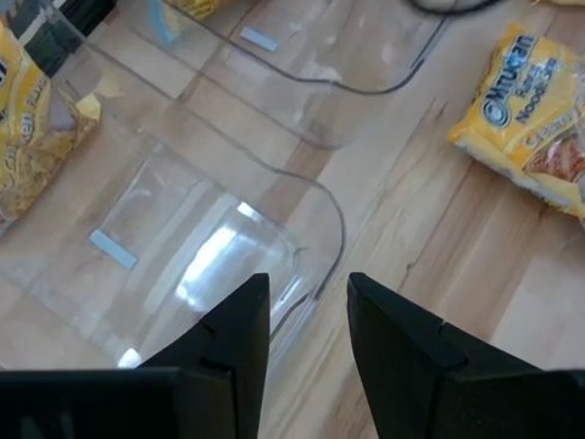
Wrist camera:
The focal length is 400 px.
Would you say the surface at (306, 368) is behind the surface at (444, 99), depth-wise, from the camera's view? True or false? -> False
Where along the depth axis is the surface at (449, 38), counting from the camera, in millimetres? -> Approx. 356mm
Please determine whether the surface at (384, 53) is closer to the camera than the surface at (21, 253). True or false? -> False
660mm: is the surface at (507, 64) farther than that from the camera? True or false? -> False
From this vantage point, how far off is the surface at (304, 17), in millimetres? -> Approx. 348mm
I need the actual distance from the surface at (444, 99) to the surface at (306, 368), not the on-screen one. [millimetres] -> Approx. 247mm
